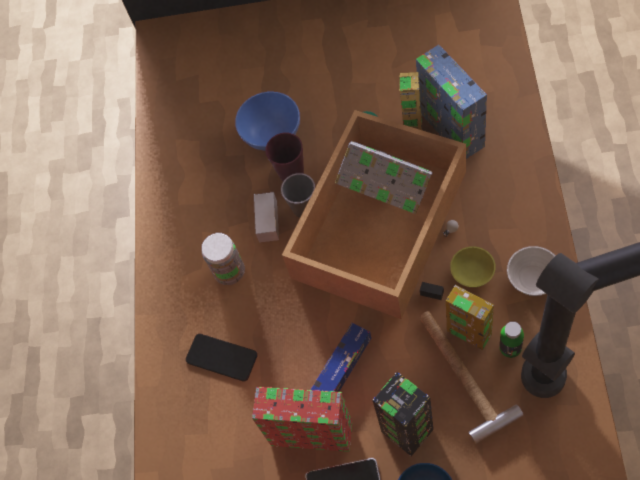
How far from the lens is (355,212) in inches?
85.39

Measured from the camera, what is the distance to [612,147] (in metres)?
3.09

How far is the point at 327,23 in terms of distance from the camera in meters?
2.42

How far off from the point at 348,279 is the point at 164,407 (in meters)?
0.47

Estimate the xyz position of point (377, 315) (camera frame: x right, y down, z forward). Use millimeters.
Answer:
(122, 160, 2056)

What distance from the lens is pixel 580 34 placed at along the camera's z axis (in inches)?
129.98

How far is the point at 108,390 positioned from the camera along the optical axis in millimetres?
2952

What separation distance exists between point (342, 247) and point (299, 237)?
0.13 m

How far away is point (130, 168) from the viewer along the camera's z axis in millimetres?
3301

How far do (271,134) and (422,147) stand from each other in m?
0.37

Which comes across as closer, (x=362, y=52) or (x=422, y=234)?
(x=422, y=234)

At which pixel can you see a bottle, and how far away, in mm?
(511, 340), 1905 mm

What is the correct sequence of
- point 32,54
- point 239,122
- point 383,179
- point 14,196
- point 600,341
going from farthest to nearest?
point 32,54 > point 14,196 > point 600,341 > point 239,122 > point 383,179

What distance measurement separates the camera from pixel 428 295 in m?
2.05

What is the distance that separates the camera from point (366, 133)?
219.4 cm

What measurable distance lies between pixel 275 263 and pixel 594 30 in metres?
1.73

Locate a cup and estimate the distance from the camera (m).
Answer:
(285, 153), 2.218 m

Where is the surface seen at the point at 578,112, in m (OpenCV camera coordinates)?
(0.843, -0.416, 3.167)

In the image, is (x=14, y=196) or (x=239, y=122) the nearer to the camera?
(x=239, y=122)
